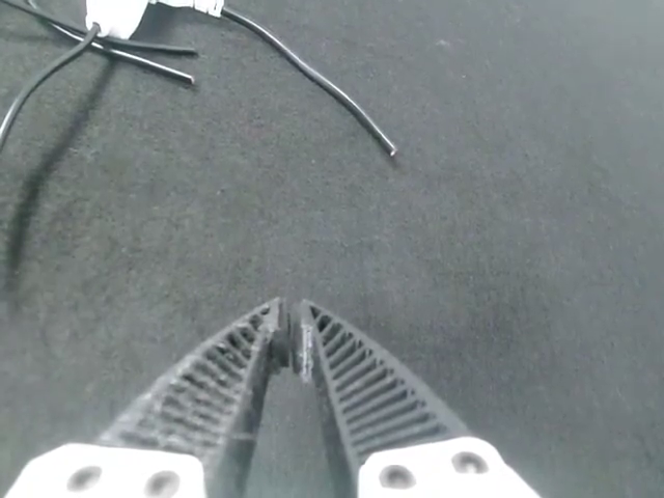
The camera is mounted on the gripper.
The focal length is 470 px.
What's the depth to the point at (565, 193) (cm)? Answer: around 23.6 centimeters
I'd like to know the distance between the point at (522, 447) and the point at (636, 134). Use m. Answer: around 0.190 meters
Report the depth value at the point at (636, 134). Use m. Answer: around 0.264 meters
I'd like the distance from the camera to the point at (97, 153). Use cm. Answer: around 20.0 centimeters
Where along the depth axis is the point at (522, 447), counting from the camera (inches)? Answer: around 7.1 inches
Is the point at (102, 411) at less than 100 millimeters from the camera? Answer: no
